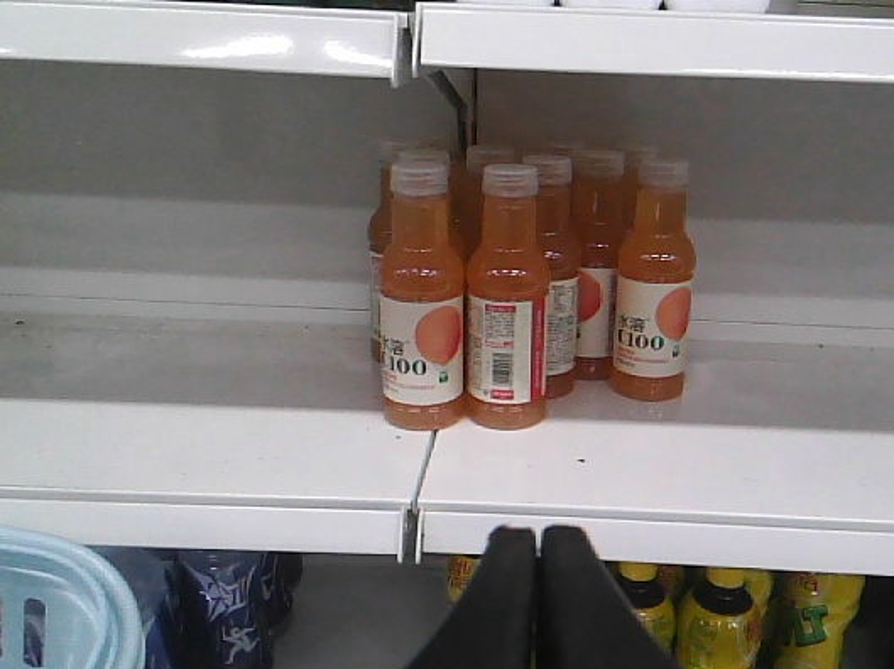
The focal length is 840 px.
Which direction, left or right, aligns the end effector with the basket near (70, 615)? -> left
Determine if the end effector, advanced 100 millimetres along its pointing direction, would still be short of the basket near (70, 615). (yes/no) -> yes
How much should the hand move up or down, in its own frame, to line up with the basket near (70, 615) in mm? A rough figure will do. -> down: 131
